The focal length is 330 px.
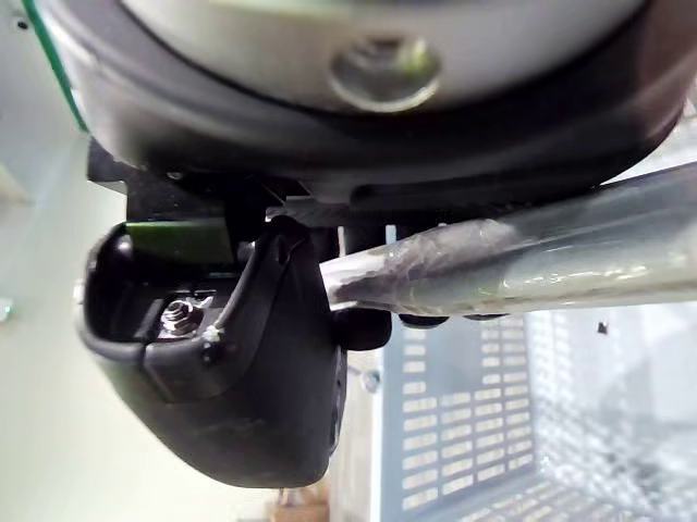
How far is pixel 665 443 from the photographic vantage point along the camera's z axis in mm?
263

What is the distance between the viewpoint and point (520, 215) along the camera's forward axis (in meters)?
0.070

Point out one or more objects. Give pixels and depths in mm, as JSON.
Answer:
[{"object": "bar", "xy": [523, 261], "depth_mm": 68}]

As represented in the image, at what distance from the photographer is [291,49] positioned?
0.042 meters

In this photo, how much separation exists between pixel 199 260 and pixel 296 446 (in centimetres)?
4.7

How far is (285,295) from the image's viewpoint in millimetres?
66

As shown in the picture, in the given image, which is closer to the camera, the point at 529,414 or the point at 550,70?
the point at 550,70

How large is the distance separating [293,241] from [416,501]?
0.264 m

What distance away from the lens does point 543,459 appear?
332 mm

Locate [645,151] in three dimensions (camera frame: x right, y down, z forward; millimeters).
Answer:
(49, -19, 55)

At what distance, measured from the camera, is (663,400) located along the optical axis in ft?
0.878

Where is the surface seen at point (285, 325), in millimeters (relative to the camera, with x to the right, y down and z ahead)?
(-14, 12, 66)

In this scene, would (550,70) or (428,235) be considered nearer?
(550,70)

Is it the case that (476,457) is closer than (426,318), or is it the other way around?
(426,318)

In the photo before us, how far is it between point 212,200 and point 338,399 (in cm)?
6.7

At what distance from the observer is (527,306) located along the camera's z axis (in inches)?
2.76

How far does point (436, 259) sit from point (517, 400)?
325 mm

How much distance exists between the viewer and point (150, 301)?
2.46 inches
